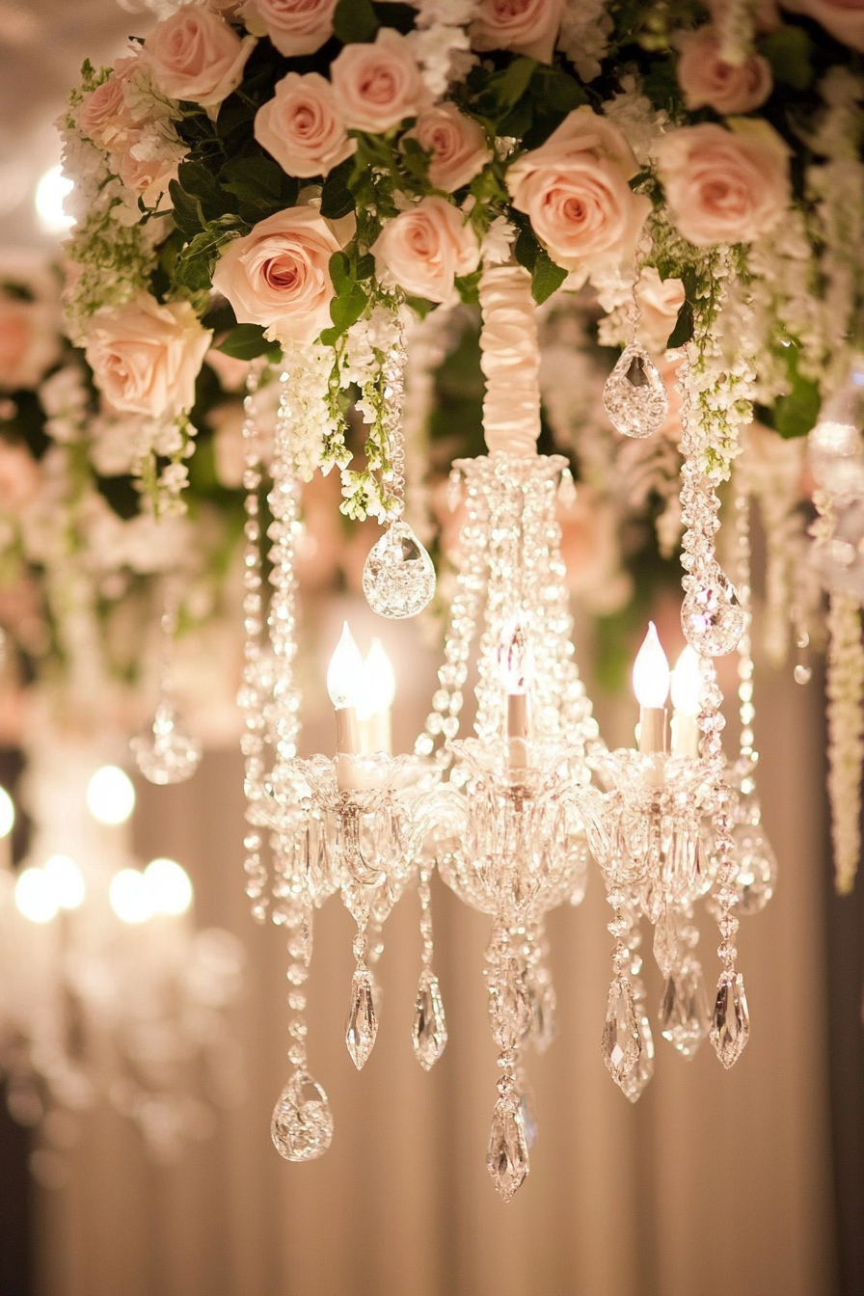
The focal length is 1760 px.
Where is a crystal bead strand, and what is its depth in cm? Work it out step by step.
Position in the image: (253, 648)
Edges: (253, 364), (256, 920)
Size in the image = √((256 - 253)² + (920 - 364)²) = 556 px
Actual size ≈ 37.1 cm
Distance from the camera = focal length · actual size / size in the image = 1760 · 37.1 / 556 = 117.4 cm
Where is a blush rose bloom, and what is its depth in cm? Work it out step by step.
Position in the image: (580, 192)
Edges: (565, 118), (596, 263)
Size in the image = √((596 - 565)² + (263 - 118)²) = 148 px
Actual size ≈ 8.0 cm
Distance from the camera = focal length · actual size / size in the image = 1760 · 8.0 / 148 = 95.1 cm
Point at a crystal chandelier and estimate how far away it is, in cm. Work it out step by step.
Position in the image: (513, 757)
Edges: (481, 278), (520, 1185)
Size in the image = √((520 - 481)² + (1185 - 278)²) = 908 px
Actual size ≈ 53.7 cm
Distance from the camera = focal length · actual size / size in the image = 1760 · 53.7 / 908 = 104.1 cm
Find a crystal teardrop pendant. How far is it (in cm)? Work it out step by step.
Position in the image: (508, 1147)
Edges: (508, 1095), (508, 1201)
Size in the image = 1201 - 1095 = 106 px
Actual size ≈ 6.1 cm
Distance from the camera = focal length · actual size / size in the image = 1760 · 6.1 / 106 = 101.3 cm
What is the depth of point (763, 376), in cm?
104.5
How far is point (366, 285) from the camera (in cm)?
100.9
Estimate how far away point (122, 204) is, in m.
1.095
